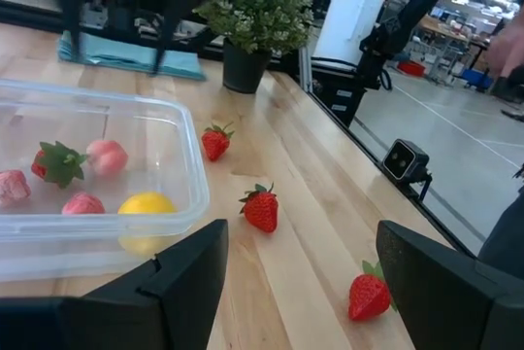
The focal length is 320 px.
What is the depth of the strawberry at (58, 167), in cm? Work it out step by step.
Real size ≈ 3.1 cm
Endpoints: (52, 181), (67, 148)
Apparent size = √((67 − 52)² + (181 − 148)²) = 36 px
Distance = focal length × real size / apparent size = 320 × 3.1 / 36 = 27.6 cm
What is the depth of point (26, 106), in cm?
27.4
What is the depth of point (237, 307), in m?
0.23
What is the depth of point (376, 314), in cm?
23.8
